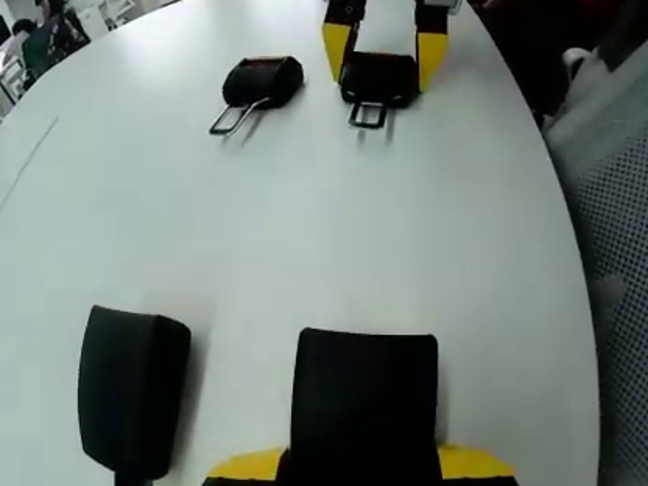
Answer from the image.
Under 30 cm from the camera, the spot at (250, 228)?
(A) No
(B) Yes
(B)

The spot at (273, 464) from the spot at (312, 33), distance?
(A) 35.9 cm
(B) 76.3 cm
(A)

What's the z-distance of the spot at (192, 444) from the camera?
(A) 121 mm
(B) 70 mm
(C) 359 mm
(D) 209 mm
(A)

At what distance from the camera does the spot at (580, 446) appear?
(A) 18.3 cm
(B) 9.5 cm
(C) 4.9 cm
(B)

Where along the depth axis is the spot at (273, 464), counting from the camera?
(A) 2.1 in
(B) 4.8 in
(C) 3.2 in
(C)

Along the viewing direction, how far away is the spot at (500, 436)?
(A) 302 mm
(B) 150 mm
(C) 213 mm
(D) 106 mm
(D)

